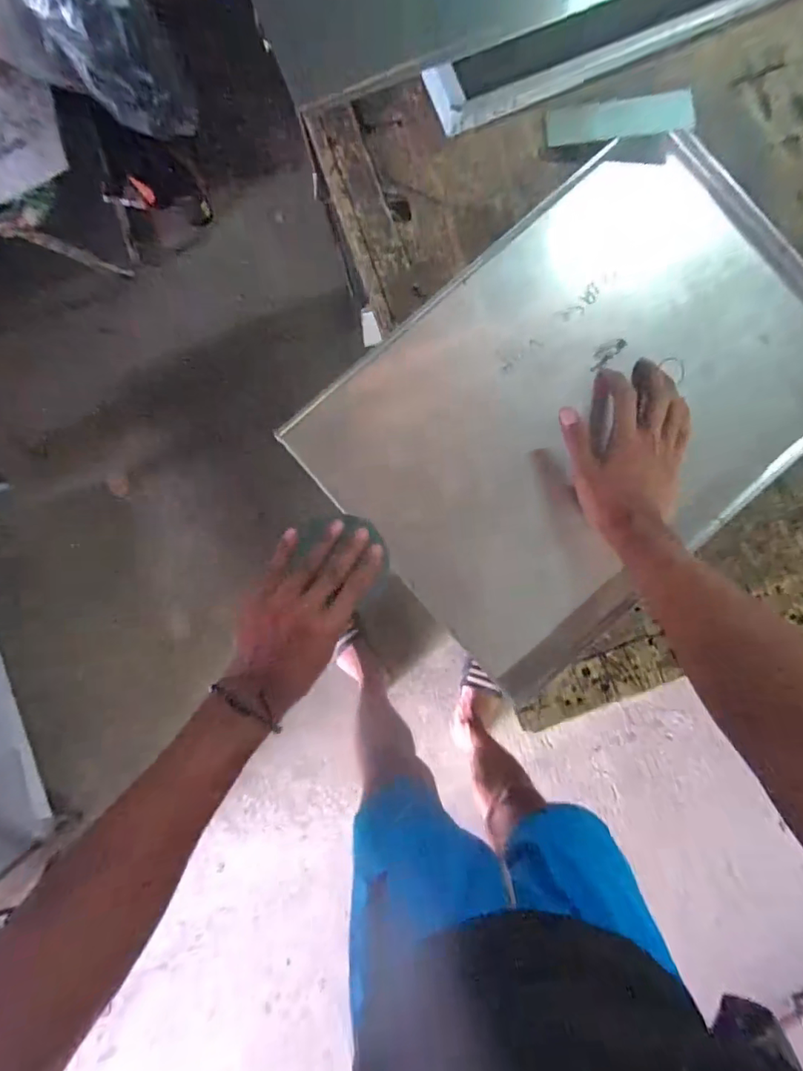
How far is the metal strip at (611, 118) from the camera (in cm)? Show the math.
Edge pixels: (544, 128), (695, 109)
Physical size ≈ 15.1 cm
Apparent size = √((695 − 544)² + (128 − 109)²) = 152 px
Focal length ≈ 500 px
Depth = focal length × physical size ÷ apparent size = 500 × 15.1 ÷ 152 = 49.7 cm
